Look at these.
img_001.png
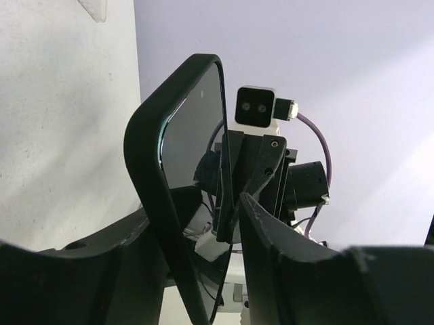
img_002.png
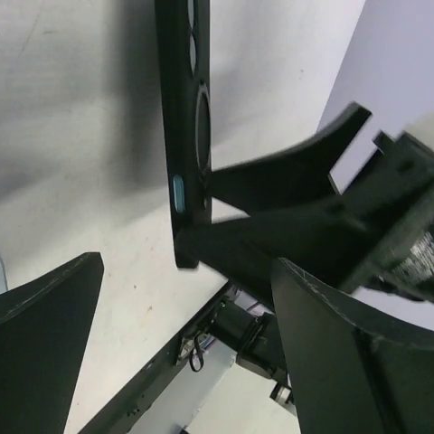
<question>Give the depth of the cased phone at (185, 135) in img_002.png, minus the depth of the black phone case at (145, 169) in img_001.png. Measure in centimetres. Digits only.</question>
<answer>9.3</answer>
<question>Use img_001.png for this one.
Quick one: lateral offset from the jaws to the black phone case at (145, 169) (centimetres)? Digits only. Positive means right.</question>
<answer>-1.4</answer>
